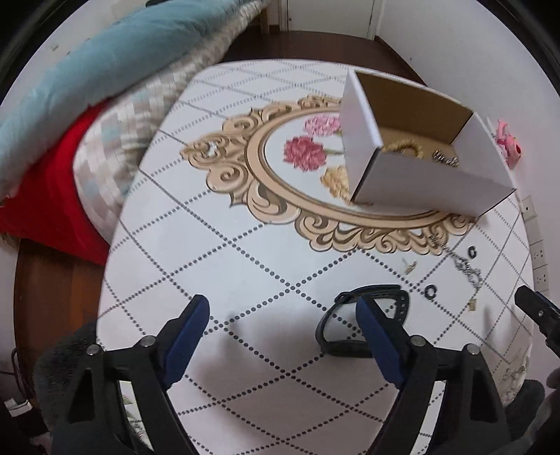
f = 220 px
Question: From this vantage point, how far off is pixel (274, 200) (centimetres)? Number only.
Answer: 18.5

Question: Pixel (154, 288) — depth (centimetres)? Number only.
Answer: 15.9

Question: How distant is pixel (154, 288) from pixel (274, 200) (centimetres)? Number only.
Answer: 13.1

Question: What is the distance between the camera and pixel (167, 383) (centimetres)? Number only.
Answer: 5.7

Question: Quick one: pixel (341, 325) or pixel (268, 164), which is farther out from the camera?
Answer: pixel (268, 164)

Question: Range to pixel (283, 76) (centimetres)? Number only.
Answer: 25.9

